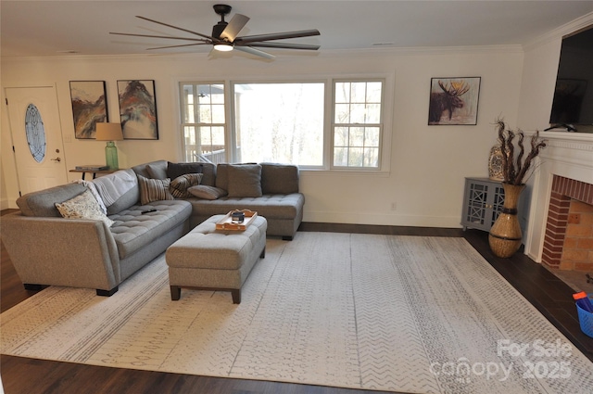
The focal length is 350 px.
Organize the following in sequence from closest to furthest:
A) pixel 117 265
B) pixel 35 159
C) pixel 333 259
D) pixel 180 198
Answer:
1. pixel 117 265
2. pixel 333 259
3. pixel 180 198
4. pixel 35 159

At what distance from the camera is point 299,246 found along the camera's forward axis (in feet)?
14.1

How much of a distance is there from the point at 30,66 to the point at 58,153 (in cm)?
140

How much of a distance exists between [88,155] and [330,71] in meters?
4.12

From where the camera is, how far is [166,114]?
5457 mm

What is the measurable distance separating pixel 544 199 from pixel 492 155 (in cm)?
101

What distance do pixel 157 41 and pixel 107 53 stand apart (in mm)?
1393

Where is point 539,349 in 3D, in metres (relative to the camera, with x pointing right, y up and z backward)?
(1.65, -1.03, -2.37)

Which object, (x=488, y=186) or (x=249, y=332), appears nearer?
(x=249, y=332)

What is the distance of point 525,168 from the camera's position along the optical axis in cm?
365

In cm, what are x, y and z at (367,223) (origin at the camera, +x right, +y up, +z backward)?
(107, -40, -527)

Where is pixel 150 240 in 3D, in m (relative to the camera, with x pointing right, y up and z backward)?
(-1.45, -0.43, -3.49)

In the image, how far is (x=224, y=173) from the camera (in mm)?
5035

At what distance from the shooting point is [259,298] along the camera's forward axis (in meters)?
3.05

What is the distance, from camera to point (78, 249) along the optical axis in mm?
2949

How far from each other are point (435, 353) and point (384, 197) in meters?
3.06

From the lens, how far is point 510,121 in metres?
4.72

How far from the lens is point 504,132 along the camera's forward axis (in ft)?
15.3

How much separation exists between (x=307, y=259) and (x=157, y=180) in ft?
7.58

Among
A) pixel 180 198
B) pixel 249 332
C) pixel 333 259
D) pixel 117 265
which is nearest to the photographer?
pixel 249 332

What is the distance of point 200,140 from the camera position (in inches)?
218

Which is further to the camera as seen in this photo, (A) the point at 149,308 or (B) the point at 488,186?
(B) the point at 488,186
